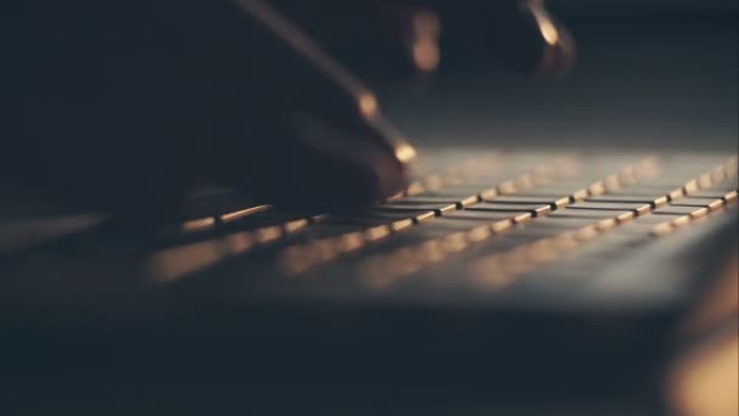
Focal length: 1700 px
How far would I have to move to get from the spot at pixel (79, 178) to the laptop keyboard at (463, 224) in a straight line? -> Approx. 10.4 centimeters
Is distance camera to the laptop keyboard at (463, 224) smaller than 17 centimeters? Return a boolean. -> False
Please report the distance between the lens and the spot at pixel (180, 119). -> Approx. 40.1 centimeters
